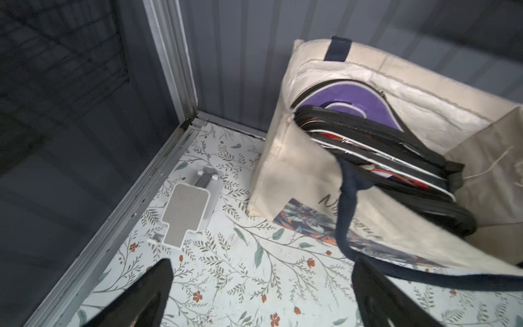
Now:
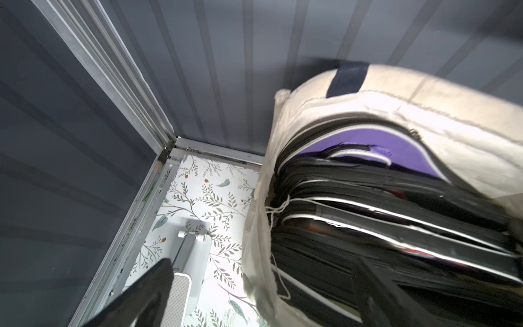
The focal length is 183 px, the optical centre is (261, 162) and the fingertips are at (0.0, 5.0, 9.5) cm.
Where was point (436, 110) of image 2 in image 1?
[394, 77]
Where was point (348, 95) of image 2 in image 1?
[338, 63]
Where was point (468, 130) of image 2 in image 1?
[414, 92]
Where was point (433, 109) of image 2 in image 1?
[392, 77]
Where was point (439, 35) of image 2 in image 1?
[397, 32]
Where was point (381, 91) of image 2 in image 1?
[360, 64]
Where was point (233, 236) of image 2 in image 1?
[241, 183]
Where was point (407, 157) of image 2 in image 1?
[377, 113]
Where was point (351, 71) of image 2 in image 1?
[340, 43]
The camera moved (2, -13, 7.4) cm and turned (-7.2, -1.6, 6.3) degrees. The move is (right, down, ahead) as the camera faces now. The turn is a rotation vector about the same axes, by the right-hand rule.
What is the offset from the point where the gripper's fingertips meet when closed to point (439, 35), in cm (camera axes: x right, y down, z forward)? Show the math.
Same point in image 1: (397, 32)
Lens distortion: small, but non-square pixels can throw off triangulation
Estimated depth ≈ 18.6 cm
Right of the camera ≈ 18.1 cm
Down from the camera ≈ -12.1 cm
Offset = (right, down, depth) - fingertips = (18.1, -12.1, 18.6) - (0.0, 5.0, 9.5) = (18.1, -17.1, 9.1) cm
Between the fingers? no
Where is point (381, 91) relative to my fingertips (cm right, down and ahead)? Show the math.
Same point in image 1: (360, 64)
Lens distortion: small, but non-square pixels can throw off triangulation
Estimated depth ≈ 18.6 cm
Right of the camera ≈ 12.2 cm
Down from the camera ≈ -6.8 cm
Offset = (right, down, depth) - fingertips = (12.2, -6.8, 18.6) - (0.0, 5.0, 9.5) = (12.2, -11.8, 9.1) cm
Between the fingers? no
